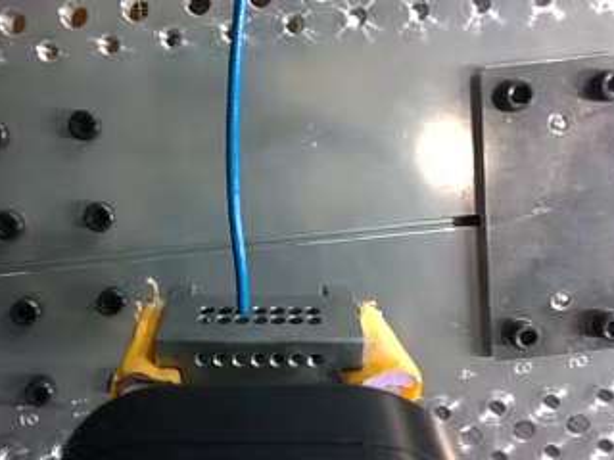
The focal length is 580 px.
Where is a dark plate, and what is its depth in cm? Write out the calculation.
Pixel: (557, 206)
Edges: (555, 60), (555, 353)
Size in pixels = 353 - 60 = 293 px
True size ≈ 9.9 cm
Depth = focal length · true size / size in pixels = 580 · 9.9 / 293 = 19.6 cm
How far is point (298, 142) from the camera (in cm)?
19.4
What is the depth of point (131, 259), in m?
0.200
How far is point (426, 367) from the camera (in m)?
0.208
